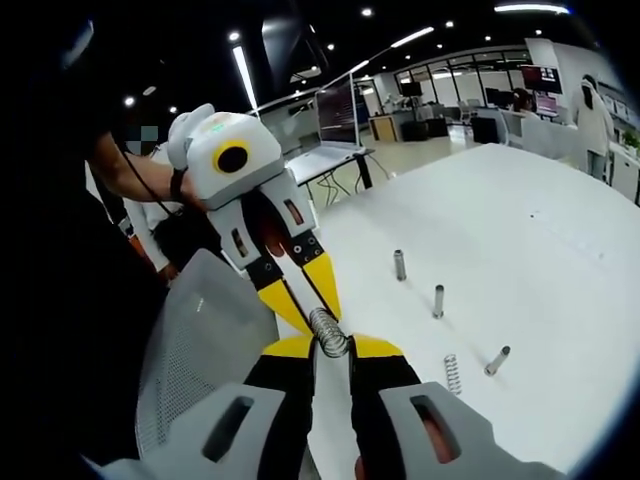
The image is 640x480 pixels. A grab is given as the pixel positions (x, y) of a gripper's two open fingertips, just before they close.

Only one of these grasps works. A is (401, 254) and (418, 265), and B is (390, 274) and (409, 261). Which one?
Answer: B

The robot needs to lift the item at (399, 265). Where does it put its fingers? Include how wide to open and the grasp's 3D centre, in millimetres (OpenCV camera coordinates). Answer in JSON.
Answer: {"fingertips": [[389, 269], [410, 265]], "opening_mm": 35, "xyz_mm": [114, 36, 323]}

